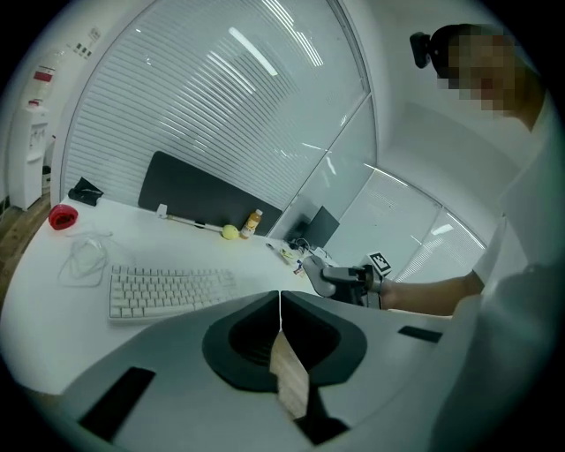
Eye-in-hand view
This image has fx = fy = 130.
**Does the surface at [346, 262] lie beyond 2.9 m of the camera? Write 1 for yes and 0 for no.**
0

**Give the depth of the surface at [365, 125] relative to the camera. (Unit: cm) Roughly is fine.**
Approximately 89 cm.

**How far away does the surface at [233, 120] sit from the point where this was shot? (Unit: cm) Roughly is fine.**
Approximately 41 cm.

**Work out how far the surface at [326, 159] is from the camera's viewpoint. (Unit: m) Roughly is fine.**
Approximately 0.86 m.

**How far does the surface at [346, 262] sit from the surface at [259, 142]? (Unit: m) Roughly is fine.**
Approximately 1.66 m.

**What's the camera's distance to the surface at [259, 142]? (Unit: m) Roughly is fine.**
Approximately 0.52 m.

